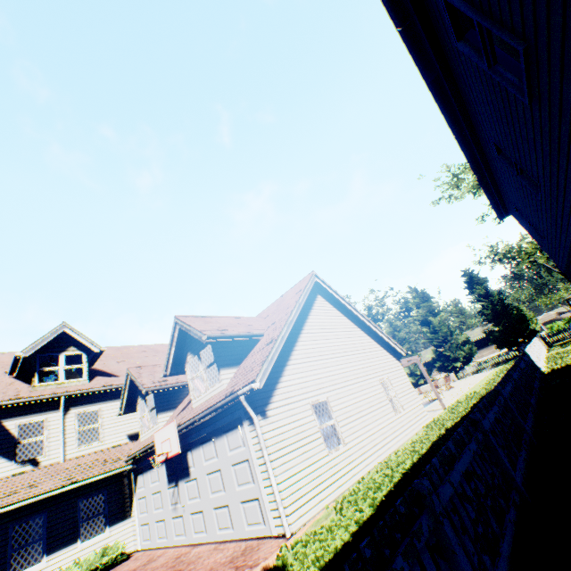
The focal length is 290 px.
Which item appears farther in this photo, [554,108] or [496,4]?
[554,108]

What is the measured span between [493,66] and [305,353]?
8775 mm

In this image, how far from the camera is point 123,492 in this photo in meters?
12.7

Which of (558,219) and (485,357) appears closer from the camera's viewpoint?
(558,219)

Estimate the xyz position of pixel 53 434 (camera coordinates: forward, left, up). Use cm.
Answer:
(1224, 993, -641)

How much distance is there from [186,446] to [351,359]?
7.14 meters

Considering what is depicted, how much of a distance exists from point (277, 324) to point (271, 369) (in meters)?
2.05

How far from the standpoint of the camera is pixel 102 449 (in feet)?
42.7

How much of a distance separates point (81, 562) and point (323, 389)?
1089 centimetres

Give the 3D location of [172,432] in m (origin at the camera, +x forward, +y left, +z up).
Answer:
(9.77, 3.86, -5.02)

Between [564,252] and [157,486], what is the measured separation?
16.2m

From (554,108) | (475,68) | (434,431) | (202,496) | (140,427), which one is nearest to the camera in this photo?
(554,108)

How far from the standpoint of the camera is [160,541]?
1070 centimetres

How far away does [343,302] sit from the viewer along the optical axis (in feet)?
45.3

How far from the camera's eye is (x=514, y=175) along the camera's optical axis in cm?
708

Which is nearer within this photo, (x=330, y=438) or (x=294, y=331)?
(x=330, y=438)

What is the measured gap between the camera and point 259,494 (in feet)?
24.6

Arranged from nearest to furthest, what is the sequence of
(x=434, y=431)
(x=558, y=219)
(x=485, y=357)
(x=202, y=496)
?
1. (x=558, y=219)
2. (x=202, y=496)
3. (x=434, y=431)
4. (x=485, y=357)

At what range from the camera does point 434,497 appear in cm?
265

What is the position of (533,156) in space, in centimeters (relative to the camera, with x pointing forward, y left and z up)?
(501, -435, 226)

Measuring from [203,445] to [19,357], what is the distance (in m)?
9.94

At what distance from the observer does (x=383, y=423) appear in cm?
1124

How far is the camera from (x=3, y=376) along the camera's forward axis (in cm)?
1362
